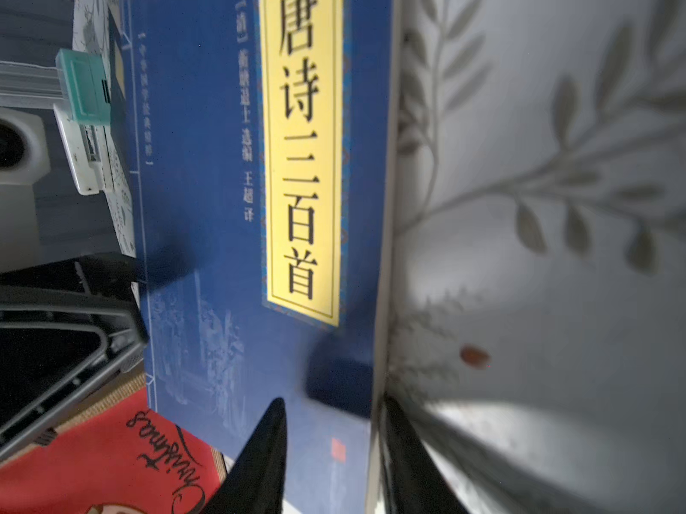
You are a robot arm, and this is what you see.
How far off is pixel (139,480) from whoever took this picture? I need it in cm. Round it.
=> 24
What is the depth value of pixel (497,362)? I need it in cm. Round it.
=> 7
I'm wondering how far pixel (187,462) is from pixel (79,102). I need it in cm. Round it.
=> 33
What is the depth value of pixel (184,397)? I need it in cm. Round it.
=> 14
How far is pixel (79,102) from where the picture was taken? I need it in cm. Round it.
=> 26
How far is it from pixel (139,480) over to pixel (184,397)? I need it in cm. Round it.
=> 18
What is the depth value of pixel (236,369)? I need it in cm. Round it.
=> 11
Please report the distance between the lens and pixel (187,462). I need it in cm. Round it.
=> 26
